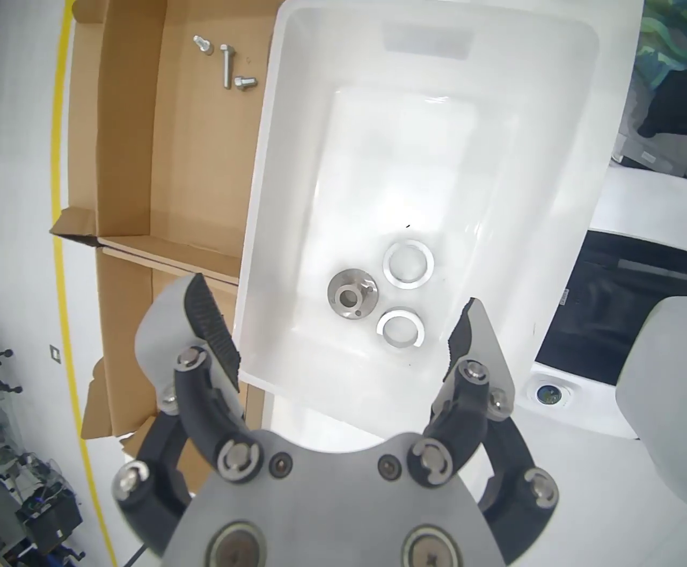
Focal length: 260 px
Depth estimate for the flanged metal hub located at (352, 293), please. Use cm. No need to be exact. Return JSON.
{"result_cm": 27}
Please tell me the depth of the white tray located at (257, 204) as seen from the camera. Use cm. No need to be exact. Return JSON.
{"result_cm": 19}
Pixel (614, 248) from the cardboard box located at (128, 134), distance in cm? No need to be exact. Return JSON.
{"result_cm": 88}
How much is the distance from the white tray located at (257, 204) to pixel (284, 104) in cm? No need to be exact. Return JSON.
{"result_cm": 8}
What's the depth of the cardboard box located at (128, 134) in this frame in cm? No need to be exact. Return JSON.
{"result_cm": 29}
